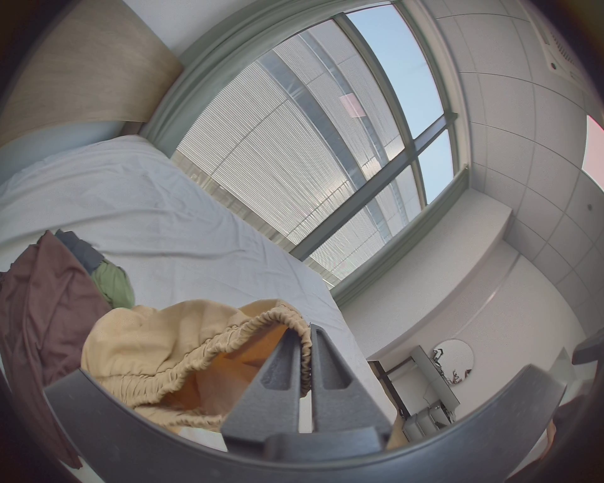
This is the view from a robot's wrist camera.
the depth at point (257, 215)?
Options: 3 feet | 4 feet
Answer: 4 feet
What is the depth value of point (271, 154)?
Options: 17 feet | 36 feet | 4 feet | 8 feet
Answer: 4 feet
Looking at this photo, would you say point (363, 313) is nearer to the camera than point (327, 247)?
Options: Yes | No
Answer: No
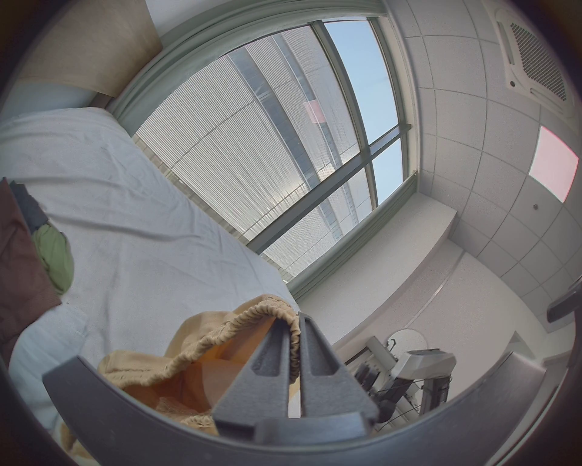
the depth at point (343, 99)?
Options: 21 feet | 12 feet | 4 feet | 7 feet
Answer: 4 feet
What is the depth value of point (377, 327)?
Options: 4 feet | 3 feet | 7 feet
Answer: 7 feet
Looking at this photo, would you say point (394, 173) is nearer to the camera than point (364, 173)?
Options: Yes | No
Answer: No
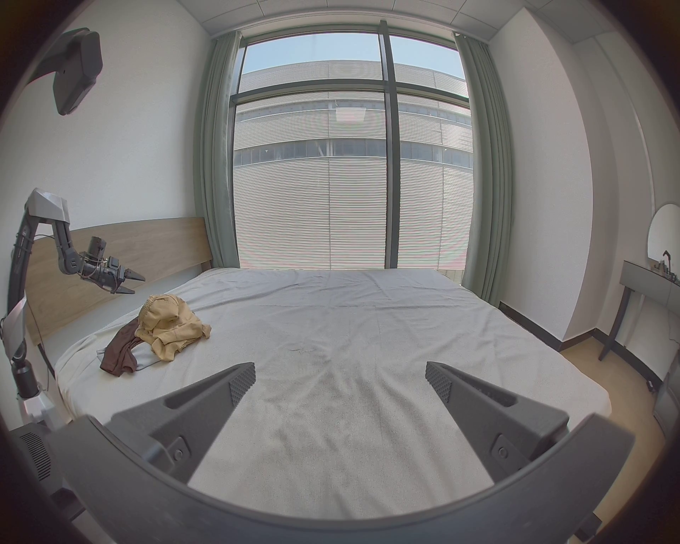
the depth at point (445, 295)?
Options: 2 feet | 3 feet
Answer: 3 feet
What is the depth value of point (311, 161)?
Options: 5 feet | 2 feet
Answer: 5 feet
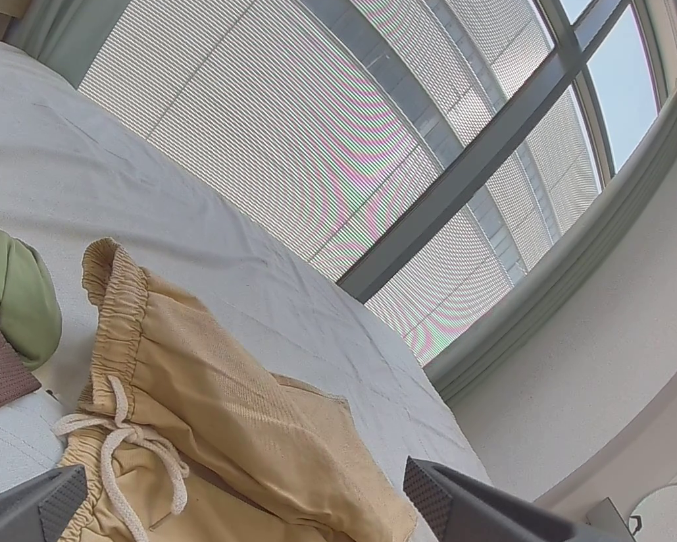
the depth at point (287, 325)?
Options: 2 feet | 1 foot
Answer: 2 feet
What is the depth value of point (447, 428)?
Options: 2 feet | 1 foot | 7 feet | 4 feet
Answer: 4 feet
